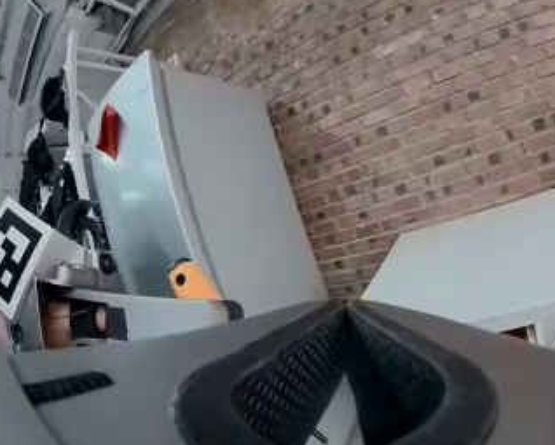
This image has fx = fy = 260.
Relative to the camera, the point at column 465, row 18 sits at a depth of 60.7 centimeters.
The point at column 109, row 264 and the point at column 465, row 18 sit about 118.0 centimeters from each other.
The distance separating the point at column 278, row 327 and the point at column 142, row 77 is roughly 83.6 centimeters.
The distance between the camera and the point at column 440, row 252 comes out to 64.7 centimeters.
